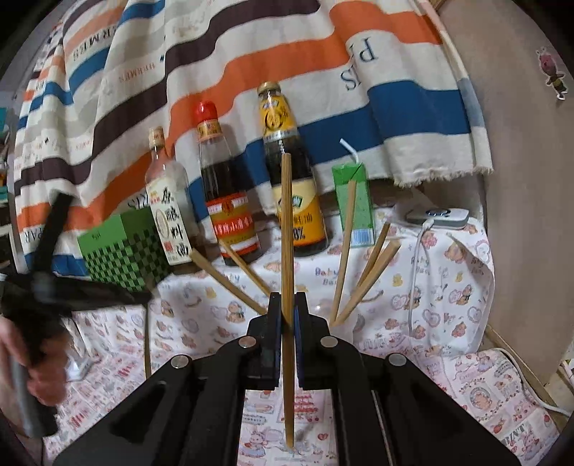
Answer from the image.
between the green checkered box located at x=121, y=247 and point x=474, y=223 which is further from camera
Reply in plain English.
The green checkered box located at x=121, y=247, I'd say.
What distance separates the white label located at x=166, y=214 from the camera? Reply in plain English.
Somewhere near 0.308 m.
What's the distance between the yellow label located at x=305, y=208 and the green checkered box located at x=121, y=247? Reply in plain English.
That's roughly 0.287 m.
Given 0.1 m, is the striped hanging cloth located at x=250, y=53 nearer the camera than that? Return a boolean.
false
Report the depth value at the yellow label located at x=305, y=208. Reply in plain English.
It's about 0.273 m away.
Would you say the red cap located at x=206, y=112 or point x=249, y=418 is farther from the camera? Reply in plain English.
The red cap located at x=206, y=112 is the more distant one.
the depth at the desk located at x=448, y=272? Reply in plain English.
Depth: 0.252 m.
